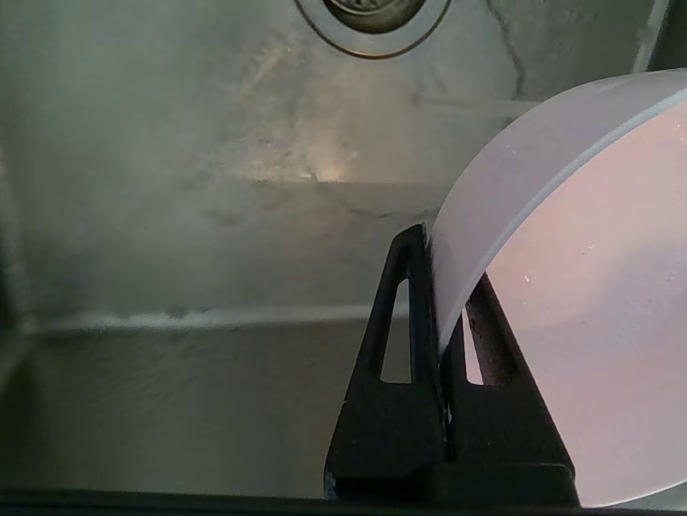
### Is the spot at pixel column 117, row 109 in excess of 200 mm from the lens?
yes

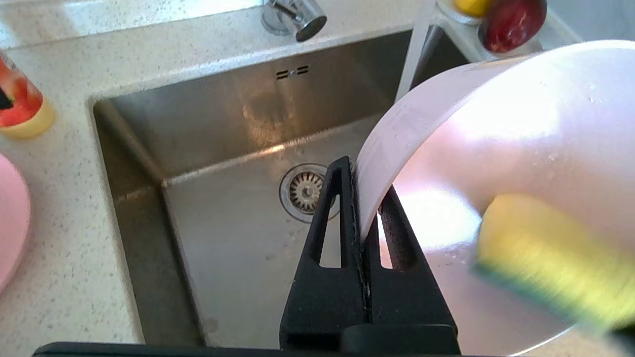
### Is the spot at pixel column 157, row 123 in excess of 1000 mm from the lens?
no

